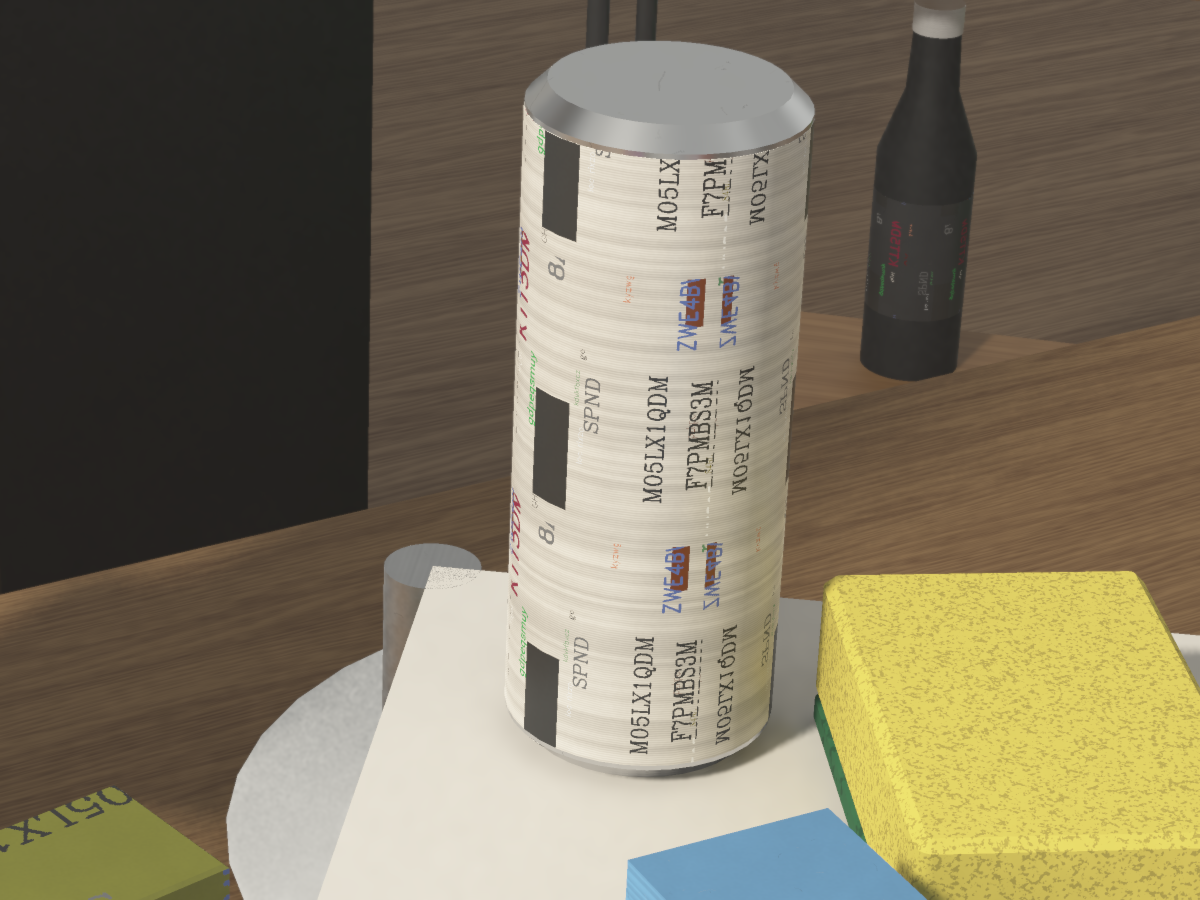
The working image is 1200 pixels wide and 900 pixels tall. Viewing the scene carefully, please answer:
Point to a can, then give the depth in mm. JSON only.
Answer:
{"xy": [653, 401], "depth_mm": 608}

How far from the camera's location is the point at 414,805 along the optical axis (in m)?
0.64

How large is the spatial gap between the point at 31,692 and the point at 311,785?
0.12 m

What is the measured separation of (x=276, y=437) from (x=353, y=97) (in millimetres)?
262

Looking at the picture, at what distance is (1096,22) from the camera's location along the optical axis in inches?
177.29

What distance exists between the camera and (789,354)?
0.62m

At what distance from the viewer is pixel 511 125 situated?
4058mm

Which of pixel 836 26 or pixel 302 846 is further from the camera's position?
pixel 836 26

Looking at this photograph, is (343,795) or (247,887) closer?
(247,887)

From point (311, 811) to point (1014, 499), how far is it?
342mm

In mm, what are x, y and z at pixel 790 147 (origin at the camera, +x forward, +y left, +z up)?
(598, -34, 54)

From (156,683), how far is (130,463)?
4.437ft

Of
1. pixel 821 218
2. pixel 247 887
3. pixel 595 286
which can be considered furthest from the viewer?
pixel 821 218

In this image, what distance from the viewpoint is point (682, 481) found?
2.019ft

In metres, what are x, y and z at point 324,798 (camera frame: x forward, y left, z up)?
(0.976, 0.080, -0.102)

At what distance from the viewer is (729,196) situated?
23.32 inches

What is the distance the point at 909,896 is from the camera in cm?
54.2

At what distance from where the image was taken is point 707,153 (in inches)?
23.13
